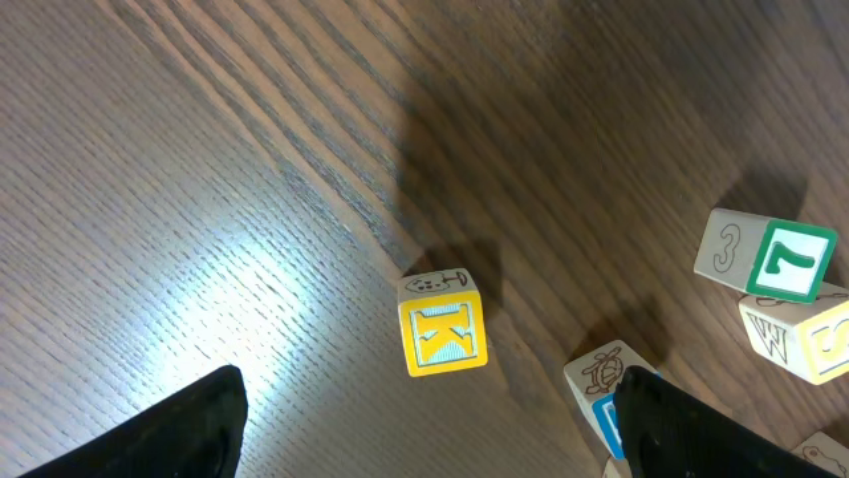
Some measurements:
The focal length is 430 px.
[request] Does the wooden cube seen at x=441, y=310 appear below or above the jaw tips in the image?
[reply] above
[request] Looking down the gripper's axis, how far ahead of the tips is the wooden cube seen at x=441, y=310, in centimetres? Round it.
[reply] 6
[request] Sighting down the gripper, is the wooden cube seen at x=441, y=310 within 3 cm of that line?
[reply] yes
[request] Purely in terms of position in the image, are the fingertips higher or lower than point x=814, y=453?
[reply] higher
